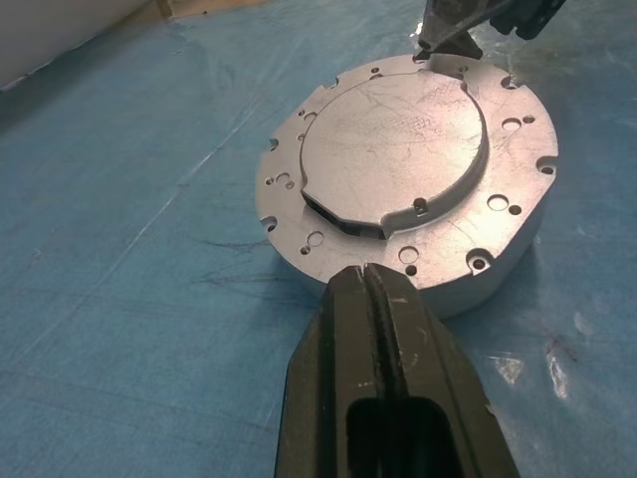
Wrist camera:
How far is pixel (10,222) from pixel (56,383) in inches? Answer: 6.0 inches.
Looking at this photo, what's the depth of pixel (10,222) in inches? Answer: 9.5 inches.
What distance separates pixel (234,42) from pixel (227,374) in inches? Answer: 14.8 inches.
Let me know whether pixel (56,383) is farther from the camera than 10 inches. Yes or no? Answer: No.
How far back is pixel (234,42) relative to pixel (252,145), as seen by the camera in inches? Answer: 6.6 inches.
